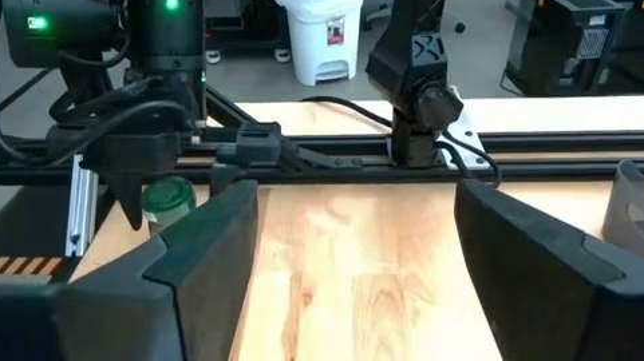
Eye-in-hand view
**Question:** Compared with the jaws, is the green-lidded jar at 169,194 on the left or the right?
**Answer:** left

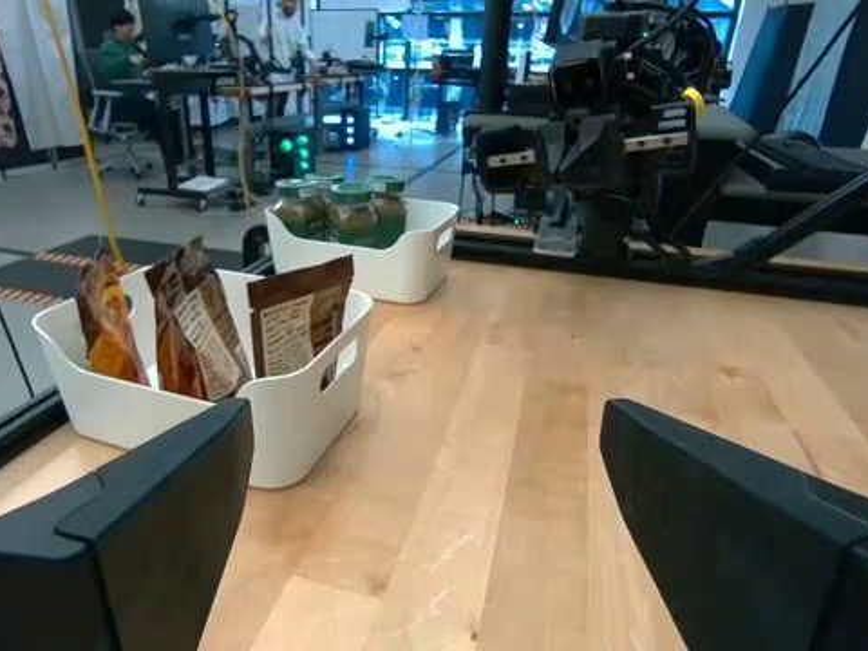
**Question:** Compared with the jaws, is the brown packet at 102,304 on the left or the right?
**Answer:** left

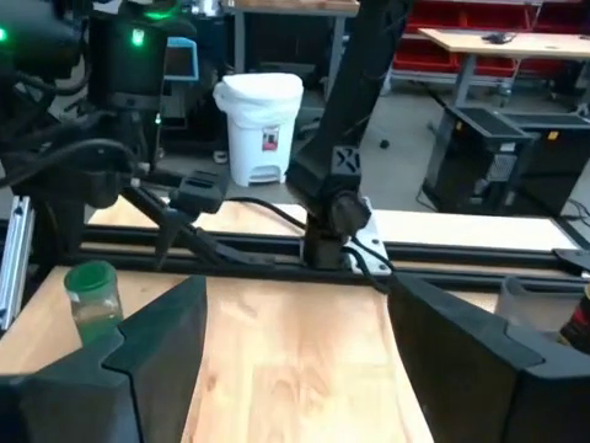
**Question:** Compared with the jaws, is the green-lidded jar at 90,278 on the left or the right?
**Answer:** left

